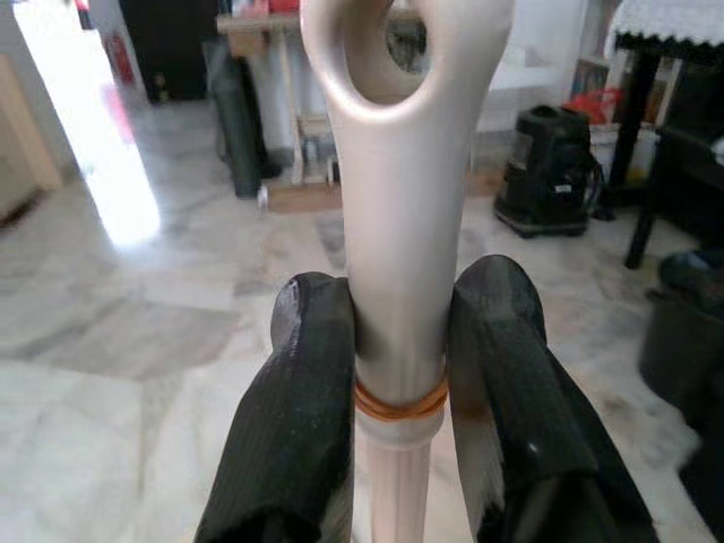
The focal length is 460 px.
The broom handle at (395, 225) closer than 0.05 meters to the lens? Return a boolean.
False
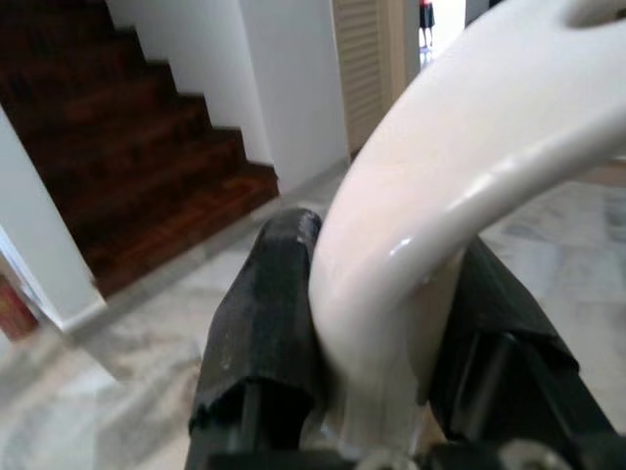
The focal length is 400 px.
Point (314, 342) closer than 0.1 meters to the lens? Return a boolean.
True
